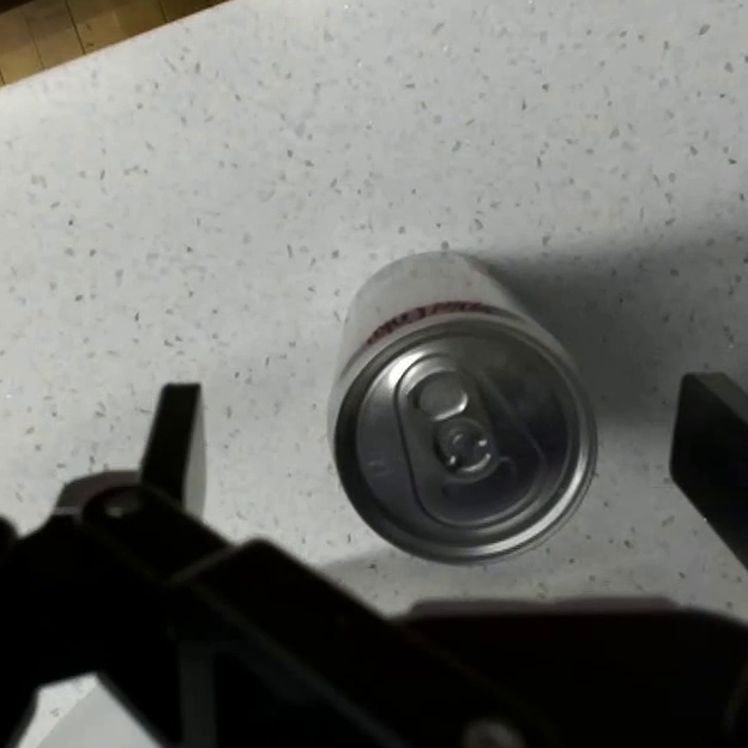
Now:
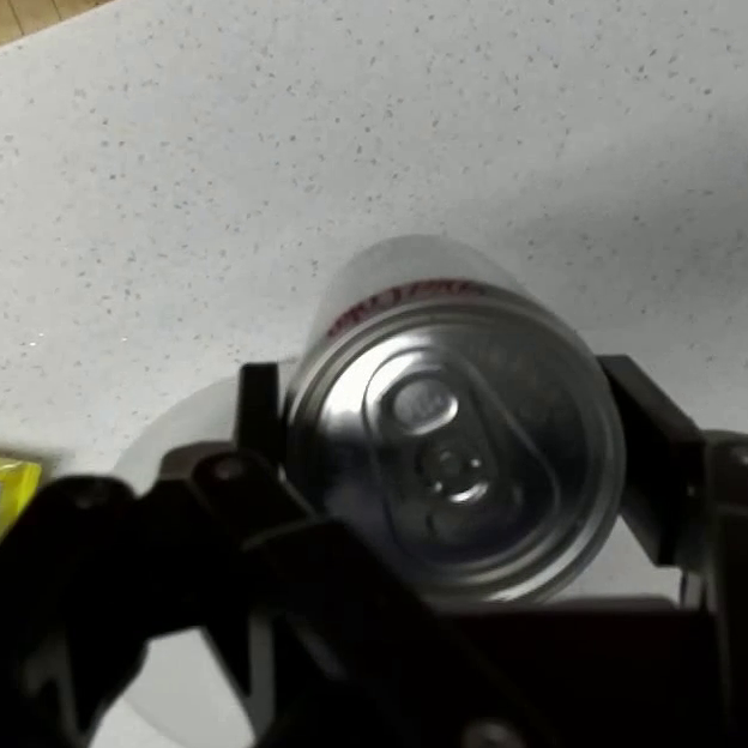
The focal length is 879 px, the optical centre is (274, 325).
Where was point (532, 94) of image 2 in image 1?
[689, 203]
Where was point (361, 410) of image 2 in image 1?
moved
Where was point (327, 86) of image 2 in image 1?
[386, 183]
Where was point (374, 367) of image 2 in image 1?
moved
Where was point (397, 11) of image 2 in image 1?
[491, 79]
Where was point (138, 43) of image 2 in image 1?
[120, 115]
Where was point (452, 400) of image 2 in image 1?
moved
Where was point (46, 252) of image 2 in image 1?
out of view
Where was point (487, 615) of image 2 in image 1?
on the gripper
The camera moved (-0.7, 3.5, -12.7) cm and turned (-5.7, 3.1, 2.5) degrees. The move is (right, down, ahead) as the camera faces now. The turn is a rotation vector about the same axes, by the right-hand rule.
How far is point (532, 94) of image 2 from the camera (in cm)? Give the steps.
Same point in image 1: (689, 203)
Lens distortion: small
Corrected for the turn = (689, 203) rotated by (5.7, -3.1, -2.5) degrees = (632, 99)
Parallax in x = 632 - 532 = 100 px
Pixels from centre = 632 - 274 = 358 px
Depth = (focal length * move right - pixels from centre * move ahead) / parallax = (879 * (-0.7) - 358 * (-12.7)) / 100 = (-615.3 - (-4546.6)) / 100 = 3931.3 / 100 = 39.3 cm
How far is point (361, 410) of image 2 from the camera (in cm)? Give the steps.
Same point in image 1: it moved, so can't triangulate
Depth ≈ 14.8 cm
